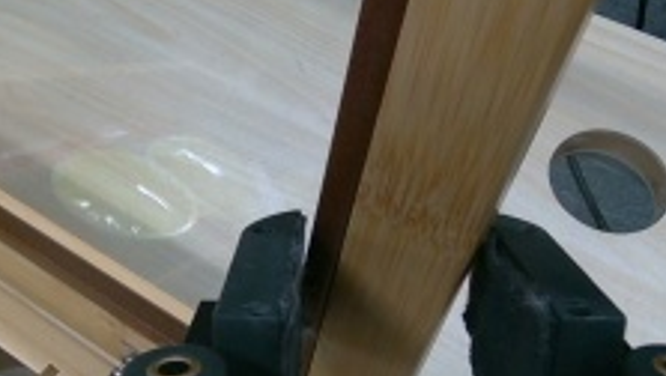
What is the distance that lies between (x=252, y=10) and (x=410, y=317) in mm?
265

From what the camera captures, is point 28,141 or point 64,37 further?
point 64,37

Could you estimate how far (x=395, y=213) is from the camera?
0.075m

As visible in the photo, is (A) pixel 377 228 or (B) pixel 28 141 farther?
(B) pixel 28 141

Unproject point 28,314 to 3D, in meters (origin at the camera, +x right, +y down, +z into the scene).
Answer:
(-0.080, 0.033, 0.168)

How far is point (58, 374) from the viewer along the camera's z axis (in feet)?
0.523

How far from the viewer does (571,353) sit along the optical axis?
0.070 meters

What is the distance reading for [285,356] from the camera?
0.236 ft

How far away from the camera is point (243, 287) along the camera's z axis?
0.076m

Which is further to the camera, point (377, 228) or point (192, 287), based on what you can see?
point (192, 287)

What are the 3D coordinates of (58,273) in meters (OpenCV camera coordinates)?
(-0.068, 0.021, 0.159)

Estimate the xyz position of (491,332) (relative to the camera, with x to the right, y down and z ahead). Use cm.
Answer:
(2.1, 2.0, 8.7)

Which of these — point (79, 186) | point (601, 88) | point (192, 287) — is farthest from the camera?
point (601, 88)

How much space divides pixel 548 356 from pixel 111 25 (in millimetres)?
298

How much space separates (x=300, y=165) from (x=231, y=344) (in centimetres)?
20.9

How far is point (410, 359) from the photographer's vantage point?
0.089 meters

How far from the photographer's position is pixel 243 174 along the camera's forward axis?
0.276 meters

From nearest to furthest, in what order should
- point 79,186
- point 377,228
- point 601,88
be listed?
point 377,228
point 79,186
point 601,88

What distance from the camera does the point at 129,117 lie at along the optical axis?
29.2 centimetres

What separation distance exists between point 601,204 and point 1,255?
22.3 centimetres

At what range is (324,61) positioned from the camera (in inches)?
12.04

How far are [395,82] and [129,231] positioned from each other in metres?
0.219
